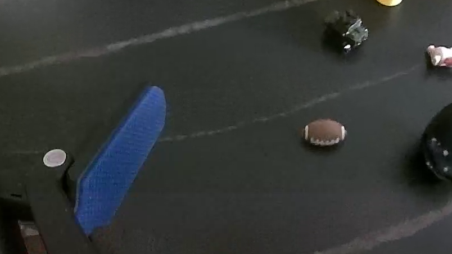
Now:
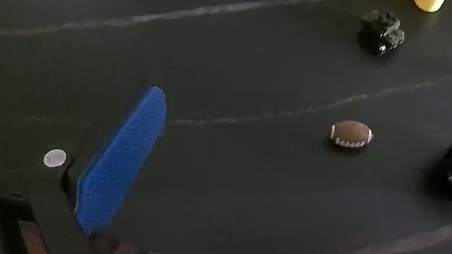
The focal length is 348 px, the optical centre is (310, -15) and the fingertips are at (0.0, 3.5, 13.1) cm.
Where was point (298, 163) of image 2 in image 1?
[278, 165]
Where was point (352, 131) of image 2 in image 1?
[325, 129]
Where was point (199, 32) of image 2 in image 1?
[171, 52]
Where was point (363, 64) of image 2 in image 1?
[330, 64]
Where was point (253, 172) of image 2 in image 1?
[237, 178]
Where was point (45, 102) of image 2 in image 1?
[33, 136]
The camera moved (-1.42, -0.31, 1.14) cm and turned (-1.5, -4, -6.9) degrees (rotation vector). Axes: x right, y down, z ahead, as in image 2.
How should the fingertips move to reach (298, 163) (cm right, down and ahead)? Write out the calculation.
In image 1: (278, 165)
Lens distortion: too large to triangulate
Depth ≈ 22.4 cm
Right of the camera ≈ -0.8 cm
Down from the camera ≈ 12.6 cm
Offset = (right, down, depth) - fingertips = (-0.8, 12.6, 22.4) - (0.0, 3.5, 13.1) = (-0.8, 9.1, 9.3) cm
Between the fingers? no
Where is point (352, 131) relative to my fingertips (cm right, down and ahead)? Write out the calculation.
In image 1: (325, 129)
Lens distortion: too large to triangulate
Depth ≈ 22.8 cm
Right of the camera ≈ 3.0 cm
Down from the camera ≈ 10.3 cm
Offset = (right, down, depth) - fingertips = (3.0, 10.3, 22.8) - (0.0, 3.5, 13.1) = (3.0, 6.8, 9.7) cm
Between the fingers? no
